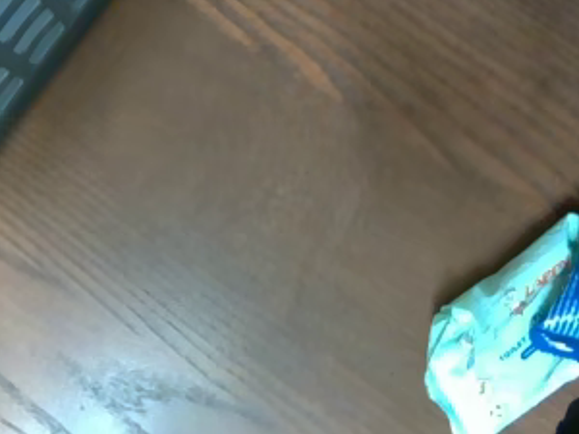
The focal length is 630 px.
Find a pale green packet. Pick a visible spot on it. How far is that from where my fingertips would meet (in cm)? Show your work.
Where the fingertips would meet: at (244, 433), depth ≈ 9.5 cm
Pale green packet: at (493, 375), depth ≈ 32.5 cm
Ahead = object depth - fingertip depth = 32.5 - 9.5 = 23.0 cm
Right of the fingertips ≈ 12.7 cm
Down from the fingertips ≈ 5.1 cm
Distance = √(ahead² + right² + down²) = √(23.0² + 12.7² + 5.1²) = 26.8 cm
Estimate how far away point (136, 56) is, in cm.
38.2
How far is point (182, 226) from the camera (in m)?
0.374
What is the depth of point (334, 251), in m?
0.368
